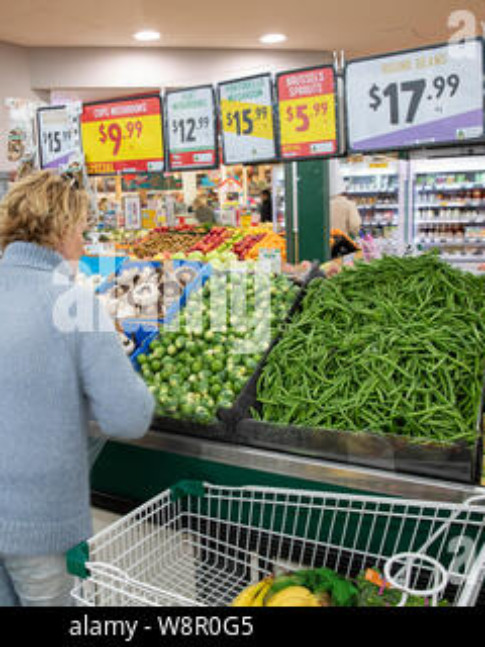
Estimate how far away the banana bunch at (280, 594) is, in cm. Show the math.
Endpoints: (230, 603), (330, 602)
True size ≈ 21.7 cm
Size in the image = sqrt((330 - 230)^2 + (603 - 602)^2) = 100 px
Focal length ≈ 640 px
Depth = focal length * true size / size in the image = 640 * 21.7 / 100 = 138.9 cm
